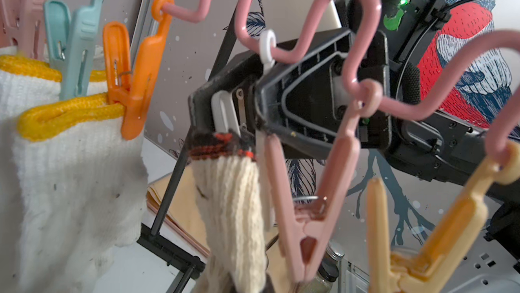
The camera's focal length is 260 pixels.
Question: Straight-line check: does the dark-cuffed glove located at [233, 200] lie within 0.023 m of the fingertips?
Answer: no

Question: Quick one: is the gripper right or left of the white clothespin located at [221, 109] in the frame?
Answer: right

Question: which vertical way in the frame should the gripper move to stay clear of the white clothespin located at [221, 109]?
Answer: down

Question: Toward the dark-cuffed glove located at [233, 200]: does the white clothespin located at [221, 109] go closer to the camera or farther from the camera?
Answer: closer

